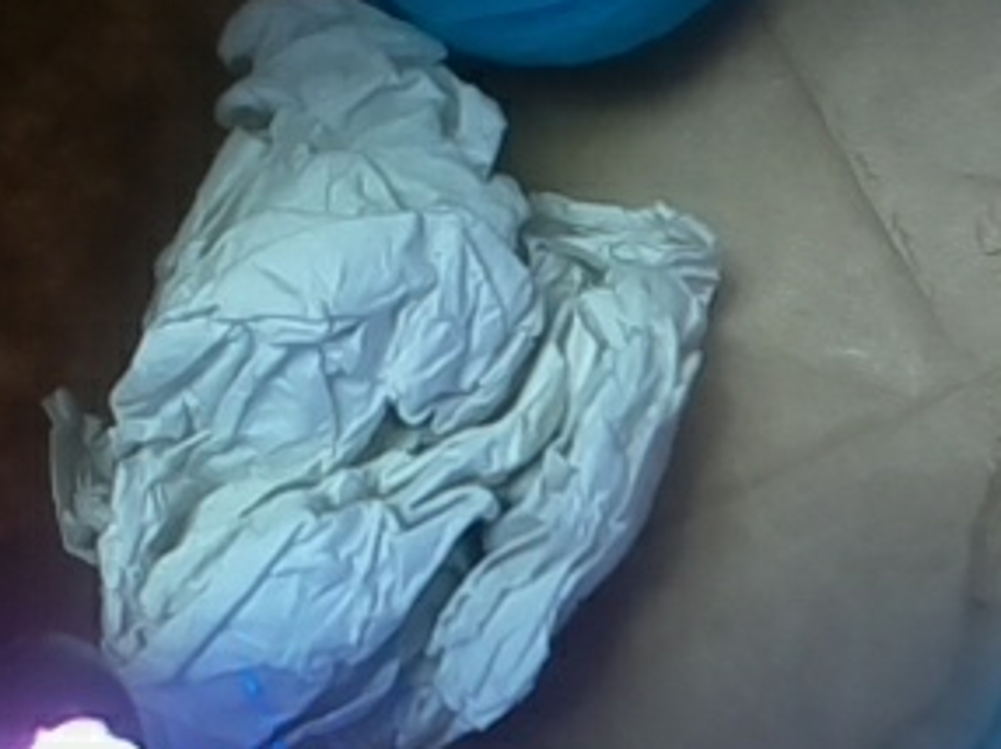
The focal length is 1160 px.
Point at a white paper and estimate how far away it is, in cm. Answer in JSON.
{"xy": [404, 390], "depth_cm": 8.2}
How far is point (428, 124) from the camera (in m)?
0.087
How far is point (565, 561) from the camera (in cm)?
8.8
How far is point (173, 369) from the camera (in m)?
0.079
